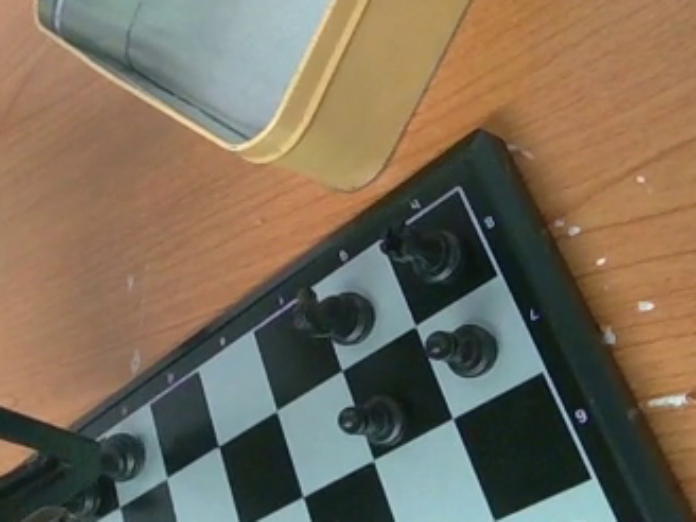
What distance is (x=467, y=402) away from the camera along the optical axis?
9.71 inches

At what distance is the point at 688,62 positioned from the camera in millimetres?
241

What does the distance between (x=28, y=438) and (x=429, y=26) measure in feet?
0.636

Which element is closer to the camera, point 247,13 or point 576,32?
point 576,32

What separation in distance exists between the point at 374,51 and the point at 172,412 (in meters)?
0.159

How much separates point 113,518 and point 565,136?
0.231 meters

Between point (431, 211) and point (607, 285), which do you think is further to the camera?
point (431, 211)

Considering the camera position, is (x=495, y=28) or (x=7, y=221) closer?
(x=495, y=28)

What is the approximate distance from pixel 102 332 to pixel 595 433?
0.247 metres

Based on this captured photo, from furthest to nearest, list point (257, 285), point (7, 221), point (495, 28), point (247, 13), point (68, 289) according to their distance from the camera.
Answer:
point (7, 221), point (68, 289), point (247, 13), point (257, 285), point (495, 28)

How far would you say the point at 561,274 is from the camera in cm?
23.9

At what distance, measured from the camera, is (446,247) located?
9.87 inches

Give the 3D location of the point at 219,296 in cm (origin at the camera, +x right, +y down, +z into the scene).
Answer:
(-5.4, 1.5, 34.4)

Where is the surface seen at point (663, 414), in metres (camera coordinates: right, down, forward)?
(0.085, 0.042, 0.228)

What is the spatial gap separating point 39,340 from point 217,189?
0.466 feet

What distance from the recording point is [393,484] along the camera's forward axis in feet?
0.843

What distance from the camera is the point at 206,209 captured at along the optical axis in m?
0.358

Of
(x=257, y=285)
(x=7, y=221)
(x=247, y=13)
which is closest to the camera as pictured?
(x=257, y=285)

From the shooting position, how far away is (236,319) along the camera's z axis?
31.2 cm

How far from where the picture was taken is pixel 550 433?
230mm

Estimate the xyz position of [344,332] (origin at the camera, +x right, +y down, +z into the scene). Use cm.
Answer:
(-0.1, 2.3, 26.7)

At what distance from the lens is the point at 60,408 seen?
401mm
